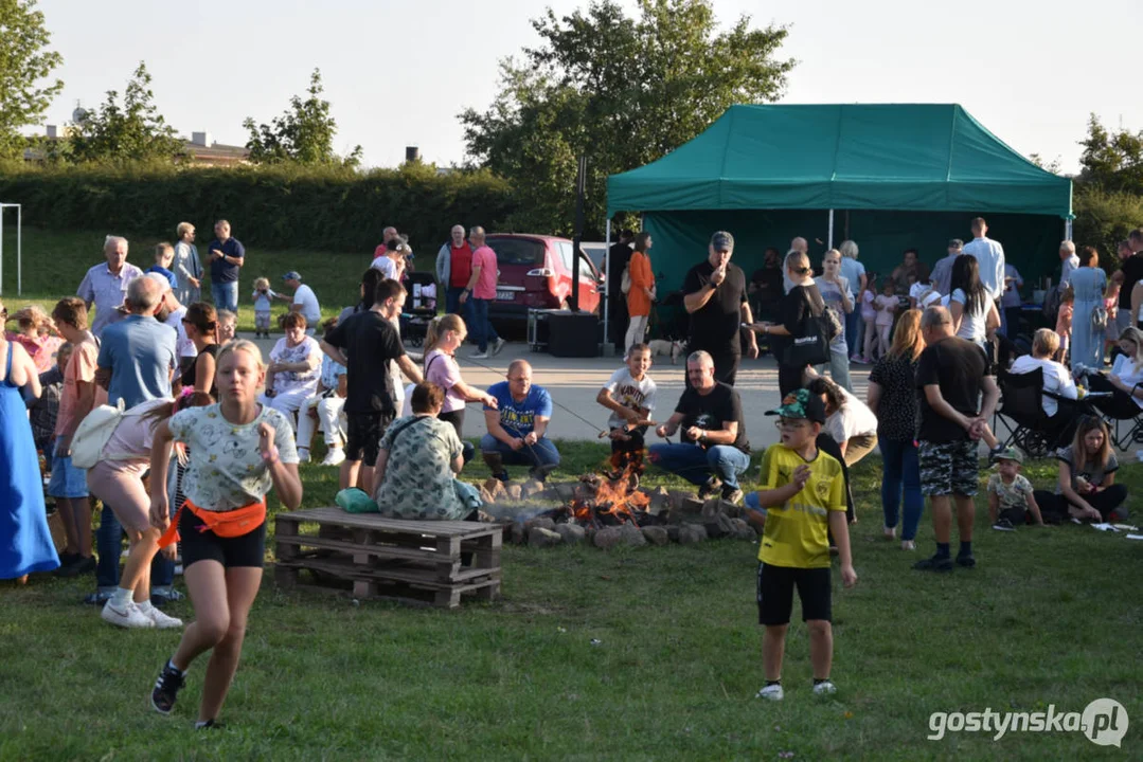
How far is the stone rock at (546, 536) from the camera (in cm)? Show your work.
Edge pixels: (527, 537), (561, 537)
Physical size ≈ 23.0 cm
Size in the image = 561 - 527 = 34 px
Focal length ≈ 1400 px
Distance from the camera = focal length · physical size / size in the image = 1400 · 23.0 / 34 = 947.1 cm
